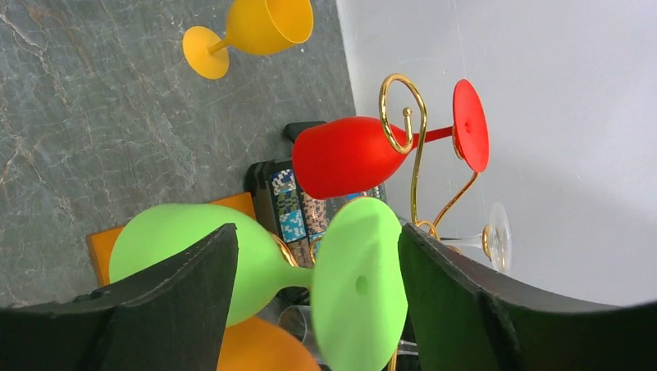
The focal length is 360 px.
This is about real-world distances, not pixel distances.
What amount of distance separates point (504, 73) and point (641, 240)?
1.152 ft

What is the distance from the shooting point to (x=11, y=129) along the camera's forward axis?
32.2 cm

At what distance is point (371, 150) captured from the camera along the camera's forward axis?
32.3cm

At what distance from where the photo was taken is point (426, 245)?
11.3 centimetres

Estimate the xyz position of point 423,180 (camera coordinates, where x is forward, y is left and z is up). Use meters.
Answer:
(0.768, -0.205, 0.010)

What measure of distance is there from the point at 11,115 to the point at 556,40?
74.7 centimetres

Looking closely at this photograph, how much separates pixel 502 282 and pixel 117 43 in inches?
18.42

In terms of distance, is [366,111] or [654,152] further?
[366,111]

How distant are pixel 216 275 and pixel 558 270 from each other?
0.709 metres

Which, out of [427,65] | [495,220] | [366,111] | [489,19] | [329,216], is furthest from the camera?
[366,111]

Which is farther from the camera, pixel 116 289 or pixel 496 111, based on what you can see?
pixel 496 111

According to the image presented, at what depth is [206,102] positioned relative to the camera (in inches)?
19.35

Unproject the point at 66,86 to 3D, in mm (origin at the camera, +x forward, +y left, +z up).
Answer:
(360, 271, 103)

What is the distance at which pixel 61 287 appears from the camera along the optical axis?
0.339 m

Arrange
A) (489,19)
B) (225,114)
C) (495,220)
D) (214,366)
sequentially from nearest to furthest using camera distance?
1. (214,366)
2. (495,220)
3. (225,114)
4. (489,19)

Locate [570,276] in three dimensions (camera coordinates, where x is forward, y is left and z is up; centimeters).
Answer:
(63.5, -43.2, -16.3)

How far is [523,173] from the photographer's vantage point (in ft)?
2.143

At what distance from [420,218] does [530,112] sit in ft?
0.977

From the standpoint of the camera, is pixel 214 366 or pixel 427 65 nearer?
pixel 214 366

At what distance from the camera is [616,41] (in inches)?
21.68

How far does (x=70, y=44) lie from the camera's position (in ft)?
1.199

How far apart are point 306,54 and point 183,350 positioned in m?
0.660

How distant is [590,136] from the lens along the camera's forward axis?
0.587m
